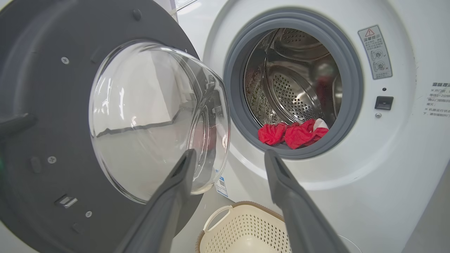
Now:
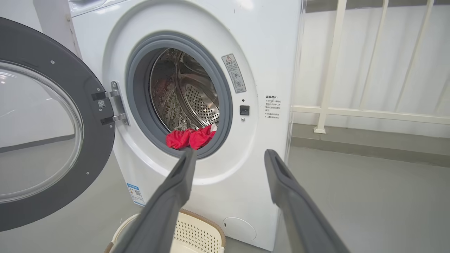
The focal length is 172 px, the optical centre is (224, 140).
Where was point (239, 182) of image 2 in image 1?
[355, 195]
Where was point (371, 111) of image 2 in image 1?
out of view
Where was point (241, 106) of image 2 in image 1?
[379, 98]
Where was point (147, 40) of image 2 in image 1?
[254, 23]
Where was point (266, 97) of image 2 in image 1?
[433, 84]
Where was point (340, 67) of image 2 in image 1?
out of view
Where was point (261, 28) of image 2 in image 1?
out of view
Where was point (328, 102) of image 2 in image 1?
out of view
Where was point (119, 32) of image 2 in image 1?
[223, 19]
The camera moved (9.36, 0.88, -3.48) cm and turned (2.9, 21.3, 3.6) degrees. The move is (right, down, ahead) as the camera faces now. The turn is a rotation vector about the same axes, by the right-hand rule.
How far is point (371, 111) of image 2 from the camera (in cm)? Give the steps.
In image 1: out of view, so can't triangulate
Depth by eye ≈ 101.5 cm
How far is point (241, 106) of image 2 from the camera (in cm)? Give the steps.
In image 1: (379, 98)
Lens distortion: too large to triangulate
Depth by eye ≈ 37.8 cm
